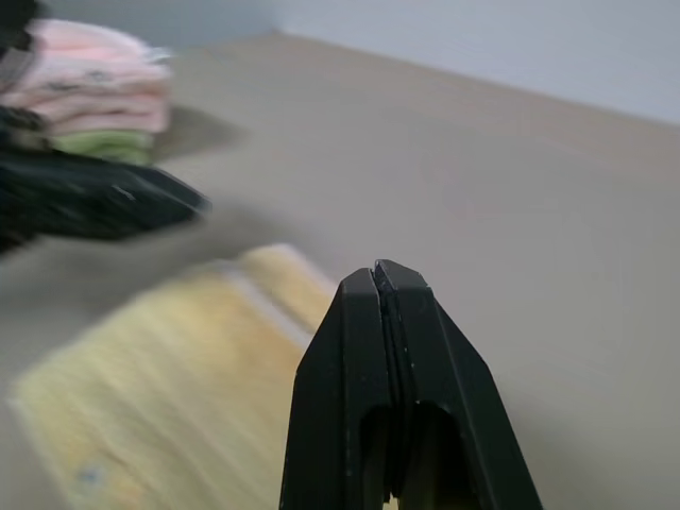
Operator: Can you tell how far point (169, 466) is from the camera? Roughly is fine.
Robot: 7 inches.
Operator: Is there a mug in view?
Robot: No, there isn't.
Operator: For this image, determine the depth of the towel at (181, 361). Roughly is fine.
Robot: 8 inches.
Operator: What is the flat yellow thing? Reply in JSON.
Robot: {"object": "towel"}
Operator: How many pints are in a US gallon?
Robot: 8 pints
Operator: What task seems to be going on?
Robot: Folding and stacking towels
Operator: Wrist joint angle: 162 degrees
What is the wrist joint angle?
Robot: 162 degrees
